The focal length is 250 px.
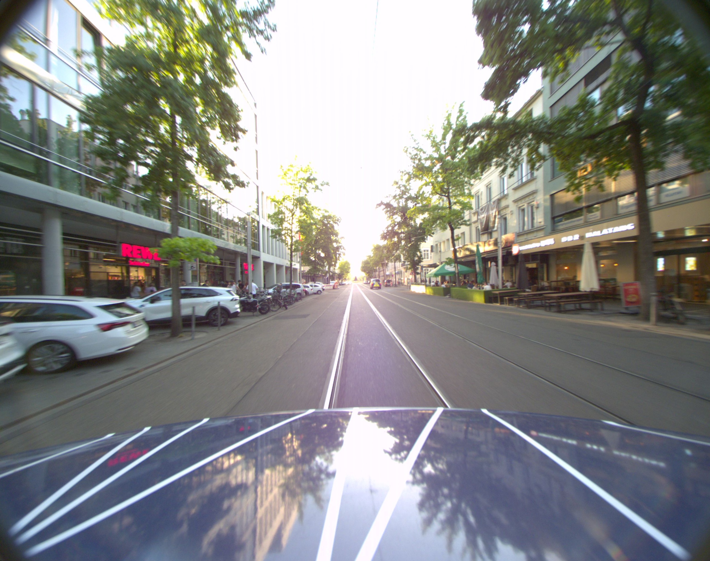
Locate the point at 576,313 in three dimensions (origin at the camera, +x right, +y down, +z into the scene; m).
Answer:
(9.45, 1.28, 10.70)

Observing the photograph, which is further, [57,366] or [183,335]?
[183,335]

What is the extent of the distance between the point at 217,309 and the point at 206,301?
1.71 feet

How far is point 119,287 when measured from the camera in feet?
44.1

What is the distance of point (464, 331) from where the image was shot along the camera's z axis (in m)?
7.87

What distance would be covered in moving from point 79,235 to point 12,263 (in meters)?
2.24

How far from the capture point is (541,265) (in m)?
17.6

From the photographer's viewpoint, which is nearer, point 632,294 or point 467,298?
point 632,294

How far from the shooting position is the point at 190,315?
9170 mm

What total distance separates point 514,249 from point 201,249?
1824 centimetres

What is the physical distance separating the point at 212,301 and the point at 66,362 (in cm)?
494

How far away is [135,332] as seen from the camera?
5.92 m

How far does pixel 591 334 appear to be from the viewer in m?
7.04

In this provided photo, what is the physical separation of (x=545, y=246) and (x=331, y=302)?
14.3 metres

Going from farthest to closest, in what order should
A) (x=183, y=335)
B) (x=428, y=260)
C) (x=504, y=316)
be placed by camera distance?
(x=428, y=260), (x=504, y=316), (x=183, y=335)

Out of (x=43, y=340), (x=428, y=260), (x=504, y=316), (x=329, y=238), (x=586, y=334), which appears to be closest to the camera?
(x=43, y=340)

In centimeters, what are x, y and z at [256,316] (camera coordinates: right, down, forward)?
(-531, 178, 1324)

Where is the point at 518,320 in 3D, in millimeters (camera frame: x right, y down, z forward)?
(6265, 1446, 9615)

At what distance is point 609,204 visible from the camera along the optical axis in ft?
43.0

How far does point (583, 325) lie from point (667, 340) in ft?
7.10

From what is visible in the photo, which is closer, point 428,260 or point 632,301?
point 632,301

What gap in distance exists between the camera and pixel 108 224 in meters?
9.49

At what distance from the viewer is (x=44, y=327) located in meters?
4.76
